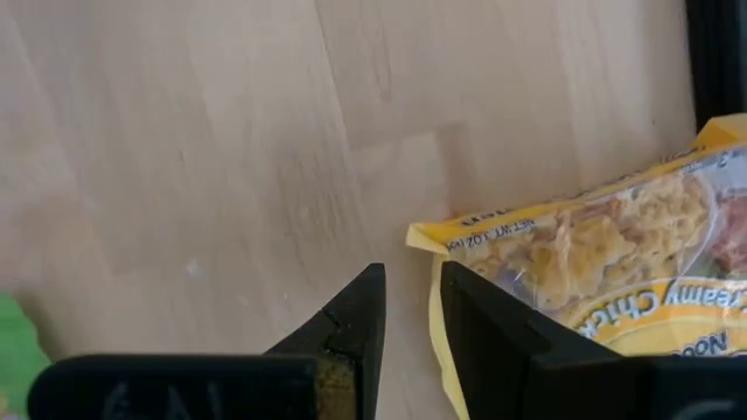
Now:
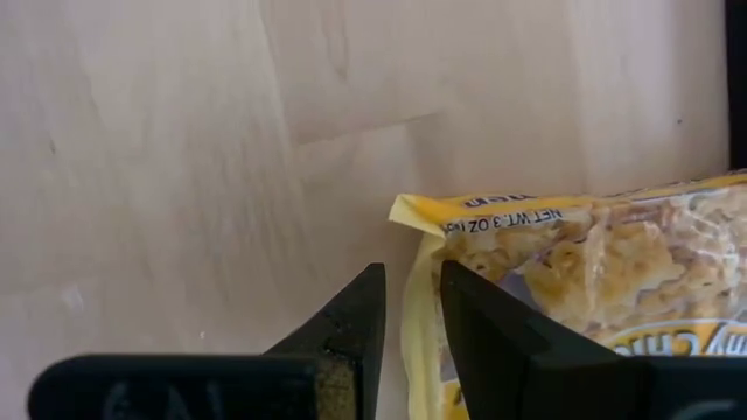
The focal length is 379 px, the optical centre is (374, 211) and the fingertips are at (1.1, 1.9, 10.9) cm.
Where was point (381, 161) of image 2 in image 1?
[416, 163]
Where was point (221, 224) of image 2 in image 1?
[299, 212]
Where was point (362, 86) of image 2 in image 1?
[402, 103]
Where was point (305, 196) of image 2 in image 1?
[361, 190]
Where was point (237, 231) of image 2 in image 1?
[311, 217]
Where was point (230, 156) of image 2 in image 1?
[305, 160]
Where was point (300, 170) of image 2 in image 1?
[357, 171]
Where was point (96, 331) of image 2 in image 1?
[206, 293]
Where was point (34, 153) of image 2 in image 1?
[167, 160]
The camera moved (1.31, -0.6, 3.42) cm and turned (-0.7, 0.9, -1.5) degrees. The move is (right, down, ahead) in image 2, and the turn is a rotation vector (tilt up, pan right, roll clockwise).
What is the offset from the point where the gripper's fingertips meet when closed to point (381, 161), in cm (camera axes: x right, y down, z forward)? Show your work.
Match in image 1: (416, 163)
Lens distortion: small
Corrected for the turn = (416, 163) rotated by (0.7, -0.9, 1.5) degrees = (411, 159)
Shift in x = 411 - 381 = 30 px
Pixels from centre = 411 - 374 = 37 px
Depth = (focal length · move right - pixels from centre · move ahead) / shift = (379 · 1.31 - 37 · 3.42) / 30 = (496.49 - 126.54) / 30 = 369.95 / 30 = 12.3 cm
Right of the camera = (x - centre x) · depth / focal length = (381 - 374) · 12.3 / 379 = 0.2 cm
Down from the camera = (y - centre y) · depth / focal length = (161 - 211) · 12.3 / 379 = -1.6 cm
Offset = (right, down, depth) - fingertips = (0.2, -1.6, 12.3) - (1.1, 1.9, 10.9) = (-0.9, -3.5, 1.4) cm
Between the fingers? no
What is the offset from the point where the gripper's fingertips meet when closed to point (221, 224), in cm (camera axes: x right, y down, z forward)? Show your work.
Match in image 1: (299, 212)
Lens distortion: small
Corrected for the turn = (299, 212) rotated by (0.7, -0.9, 1.5) degrees = (293, 205)
Shift in x = 293 - 221 = 72 px
Pixels from centre = 293 - 374 = -81 px
Depth = (focal length · move right - pixels from centre · move ahead) / shift = (379 · 1.31 - (-81) · 3.42) / 72 = (496.49 - (-277.02)) / 72 = 773.51 / 72 = 10.7 cm
Right of the camera = (x - centre x) · depth / focal length = (221 - 374) · 10.7 / 379 = -4.3 cm
Down from the camera = (y - centre y) · depth / focal length = (224 - 211) · 10.7 / 379 = 0.4 cm
Offset = (right, down, depth) - fingertips = (-4.3, 0.4, 10.7) - (1.1, 1.9, 10.9) = (-5.4, -1.5, -0.2) cm
Between the fingers? no
